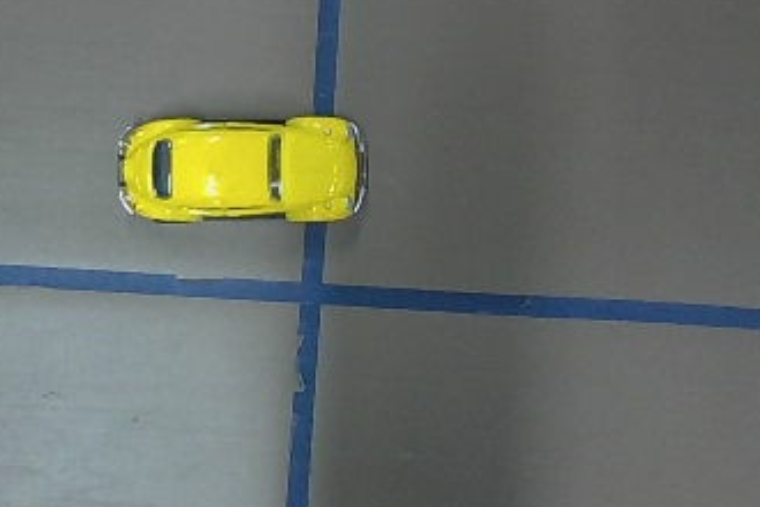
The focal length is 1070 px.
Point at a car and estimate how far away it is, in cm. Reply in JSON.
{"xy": [185, 171], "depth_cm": 47.0}
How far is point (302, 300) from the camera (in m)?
0.502
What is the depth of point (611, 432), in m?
0.503
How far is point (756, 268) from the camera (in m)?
0.500
